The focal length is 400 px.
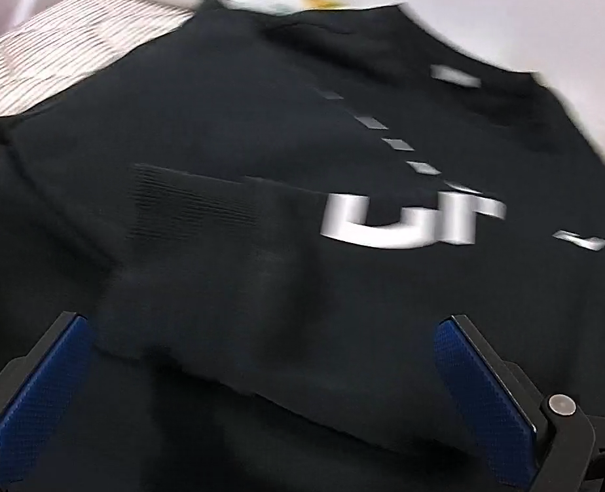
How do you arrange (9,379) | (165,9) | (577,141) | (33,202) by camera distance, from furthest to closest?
(165,9) → (577,141) → (33,202) → (9,379)

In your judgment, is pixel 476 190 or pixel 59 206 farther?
pixel 476 190

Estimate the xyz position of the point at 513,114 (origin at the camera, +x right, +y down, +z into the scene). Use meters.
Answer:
(0.201, -0.115, 0.329)

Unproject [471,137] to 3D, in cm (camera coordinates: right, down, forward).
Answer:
(14.4, -8.7, 31.2)

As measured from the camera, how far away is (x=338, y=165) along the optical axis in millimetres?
255

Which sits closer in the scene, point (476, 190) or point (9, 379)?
point (9, 379)

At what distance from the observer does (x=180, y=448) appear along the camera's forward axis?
141 mm

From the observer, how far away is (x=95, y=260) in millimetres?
186

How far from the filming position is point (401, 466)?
15.1cm

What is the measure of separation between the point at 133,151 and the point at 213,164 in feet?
0.159

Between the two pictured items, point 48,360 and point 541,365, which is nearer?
point 48,360

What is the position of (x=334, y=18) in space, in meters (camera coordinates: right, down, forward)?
(0.034, -0.211, 0.336)

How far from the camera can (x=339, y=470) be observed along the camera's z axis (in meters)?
0.147

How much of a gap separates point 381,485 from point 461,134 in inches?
10.62

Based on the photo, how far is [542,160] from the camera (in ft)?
1.029

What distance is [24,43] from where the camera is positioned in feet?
1.009

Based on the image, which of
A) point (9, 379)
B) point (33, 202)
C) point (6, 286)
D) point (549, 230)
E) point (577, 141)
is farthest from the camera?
point (577, 141)

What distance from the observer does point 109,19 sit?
0.355 m

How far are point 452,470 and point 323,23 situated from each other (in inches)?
14.07

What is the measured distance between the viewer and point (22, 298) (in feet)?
0.522

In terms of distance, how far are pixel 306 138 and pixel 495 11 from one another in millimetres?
273

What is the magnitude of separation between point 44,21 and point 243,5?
23.5 centimetres

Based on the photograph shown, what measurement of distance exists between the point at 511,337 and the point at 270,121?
0.203 meters
